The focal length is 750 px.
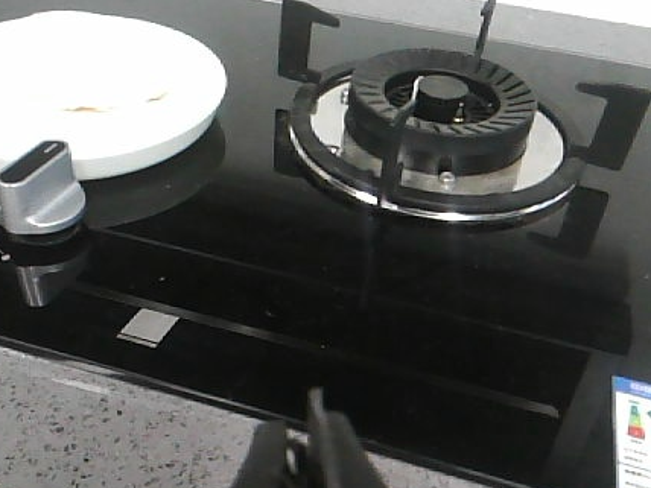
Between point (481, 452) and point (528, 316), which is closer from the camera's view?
point (481, 452)

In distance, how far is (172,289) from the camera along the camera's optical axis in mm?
339

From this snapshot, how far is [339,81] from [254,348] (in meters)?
0.237

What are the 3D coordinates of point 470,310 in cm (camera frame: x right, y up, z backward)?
(6.7, -3.1, -34.7)

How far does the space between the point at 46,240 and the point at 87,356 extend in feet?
0.251

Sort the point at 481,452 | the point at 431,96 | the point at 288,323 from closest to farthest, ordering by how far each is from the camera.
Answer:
the point at 481,452
the point at 288,323
the point at 431,96

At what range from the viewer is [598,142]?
0.431 meters

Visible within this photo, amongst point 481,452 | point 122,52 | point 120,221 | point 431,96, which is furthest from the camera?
point 122,52

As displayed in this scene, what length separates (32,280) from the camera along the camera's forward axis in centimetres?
33.6

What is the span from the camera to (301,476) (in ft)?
0.304

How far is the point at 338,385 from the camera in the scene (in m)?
0.304

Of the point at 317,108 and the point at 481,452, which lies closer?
the point at 481,452

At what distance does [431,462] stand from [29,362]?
0.545 ft

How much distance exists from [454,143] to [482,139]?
1.6 cm

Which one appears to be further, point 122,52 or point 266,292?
point 122,52

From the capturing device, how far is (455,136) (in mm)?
409

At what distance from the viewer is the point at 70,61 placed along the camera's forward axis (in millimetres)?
466

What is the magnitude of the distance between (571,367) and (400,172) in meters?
0.138

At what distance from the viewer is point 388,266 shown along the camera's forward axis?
36.6 cm

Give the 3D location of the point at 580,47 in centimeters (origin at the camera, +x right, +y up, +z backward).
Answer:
(20.1, 15.5, -61.5)

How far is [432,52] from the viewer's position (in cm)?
49.1

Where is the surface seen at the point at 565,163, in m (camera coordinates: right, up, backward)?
(0.136, 0.046, -0.437)

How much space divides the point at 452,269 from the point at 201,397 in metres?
0.142
